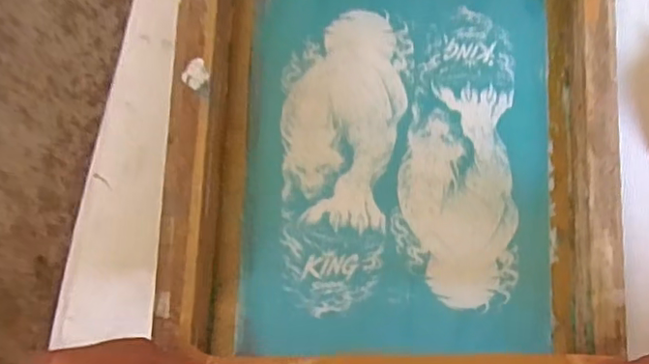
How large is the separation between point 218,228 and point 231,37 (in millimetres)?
161

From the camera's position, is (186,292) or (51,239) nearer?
(186,292)

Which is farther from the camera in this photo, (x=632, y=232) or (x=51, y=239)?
(x=51, y=239)

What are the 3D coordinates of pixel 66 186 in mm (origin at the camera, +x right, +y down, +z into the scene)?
(-228, 5, 569)

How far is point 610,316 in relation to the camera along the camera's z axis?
1.356 ft

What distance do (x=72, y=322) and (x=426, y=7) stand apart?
38.9 cm

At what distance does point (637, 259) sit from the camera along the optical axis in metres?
0.457

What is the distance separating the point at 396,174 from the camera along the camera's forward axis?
48.0 centimetres

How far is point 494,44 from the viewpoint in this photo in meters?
0.487

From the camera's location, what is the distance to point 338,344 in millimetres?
466

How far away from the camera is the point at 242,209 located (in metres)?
0.488

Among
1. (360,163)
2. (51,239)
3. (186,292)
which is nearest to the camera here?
(186,292)

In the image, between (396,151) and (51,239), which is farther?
(51,239)

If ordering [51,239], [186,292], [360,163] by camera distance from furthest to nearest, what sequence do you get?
[51,239]
[360,163]
[186,292]

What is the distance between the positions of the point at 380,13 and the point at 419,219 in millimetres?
184

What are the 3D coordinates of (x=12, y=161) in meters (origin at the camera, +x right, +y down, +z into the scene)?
(-0.277, -0.018, 0.579)

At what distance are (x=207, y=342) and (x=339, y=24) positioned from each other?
285 millimetres

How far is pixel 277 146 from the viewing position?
19.39 inches

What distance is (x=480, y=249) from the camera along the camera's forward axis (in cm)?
46.5

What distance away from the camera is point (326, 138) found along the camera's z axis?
0.489 meters

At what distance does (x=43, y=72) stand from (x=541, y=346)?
1.701 feet

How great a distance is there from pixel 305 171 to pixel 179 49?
13.4 centimetres

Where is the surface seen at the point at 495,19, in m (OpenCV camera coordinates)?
(0.153, -0.144, 0.491)
